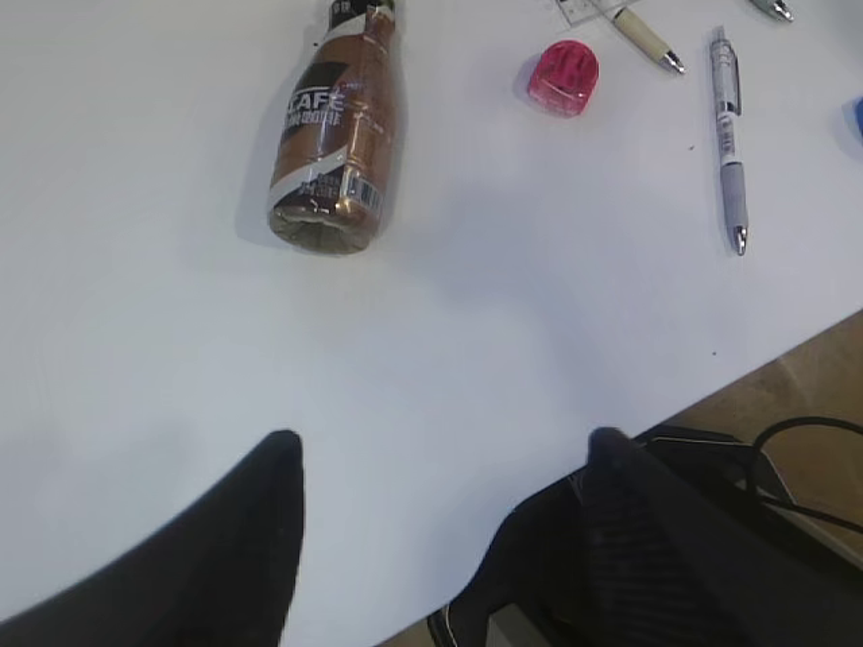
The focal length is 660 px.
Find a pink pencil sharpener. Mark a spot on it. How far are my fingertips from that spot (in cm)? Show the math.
Where the fingertips would meet: pixel (445, 476), depth ≈ 12.0 cm
Pink pencil sharpener: pixel (564, 77), depth ≈ 39.2 cm
Forward = object depth - fingertip depth = 39.2 - 12.0 = 27.2 cm
Right of the fingertips ≈ 7.5 cm
Down from the fingertips ≈ -16.3 cm
Distance = √(forward² + right² + down²) = √(27.2² + 7.5² + (-16.3)²) = 32.6 cm
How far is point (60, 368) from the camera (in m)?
0.35
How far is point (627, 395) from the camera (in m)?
0.37
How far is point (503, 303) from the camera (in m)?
0.37
